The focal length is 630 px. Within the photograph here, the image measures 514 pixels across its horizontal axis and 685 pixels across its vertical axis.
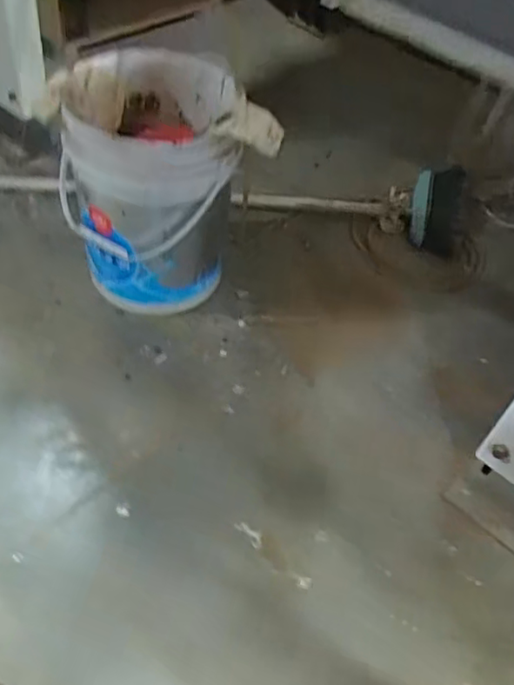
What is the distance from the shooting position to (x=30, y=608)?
798 millimetres

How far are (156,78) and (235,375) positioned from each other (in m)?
0.556

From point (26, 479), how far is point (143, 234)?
1.449 feet

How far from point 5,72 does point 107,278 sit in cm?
55.6

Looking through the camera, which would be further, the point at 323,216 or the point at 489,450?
the point at 323,216

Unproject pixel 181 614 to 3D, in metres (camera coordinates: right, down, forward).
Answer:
(-0.099, 0.356, 0.811)

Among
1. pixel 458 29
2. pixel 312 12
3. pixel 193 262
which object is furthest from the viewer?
pixel 312 12

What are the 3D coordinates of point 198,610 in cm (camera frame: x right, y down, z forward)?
(-7.7, 35.5, 81.9)

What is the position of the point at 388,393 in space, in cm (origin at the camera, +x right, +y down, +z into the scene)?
(23.5, 9.1, 112.7)

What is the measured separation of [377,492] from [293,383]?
0.772 ft

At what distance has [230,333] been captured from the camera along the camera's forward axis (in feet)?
3.810

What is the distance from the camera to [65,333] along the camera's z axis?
1.108 meters

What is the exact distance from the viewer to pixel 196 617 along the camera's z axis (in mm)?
813

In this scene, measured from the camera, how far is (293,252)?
1.421 m

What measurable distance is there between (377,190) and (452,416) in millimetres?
1104

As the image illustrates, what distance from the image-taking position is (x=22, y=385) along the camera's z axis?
102.4 cm

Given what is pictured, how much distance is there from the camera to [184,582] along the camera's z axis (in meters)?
0.840

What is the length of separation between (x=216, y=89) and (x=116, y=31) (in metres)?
0.867

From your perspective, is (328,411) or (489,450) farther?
(328,411)

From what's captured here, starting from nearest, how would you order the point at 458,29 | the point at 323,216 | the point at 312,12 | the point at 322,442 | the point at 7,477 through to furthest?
the point at 458,29
the point at 7,477
the point at 322,442
the point at 323,216
the point at 312,12

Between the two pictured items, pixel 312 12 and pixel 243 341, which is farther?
pixel 312 12

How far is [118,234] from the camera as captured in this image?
1065 mm

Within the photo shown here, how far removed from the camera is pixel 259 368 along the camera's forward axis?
1.106 meters
